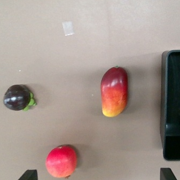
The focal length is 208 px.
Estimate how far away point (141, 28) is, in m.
0.472
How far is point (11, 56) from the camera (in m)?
0.501
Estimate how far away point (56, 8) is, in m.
0.467
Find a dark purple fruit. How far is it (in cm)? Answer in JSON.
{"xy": [18, 97], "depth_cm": 48.2}
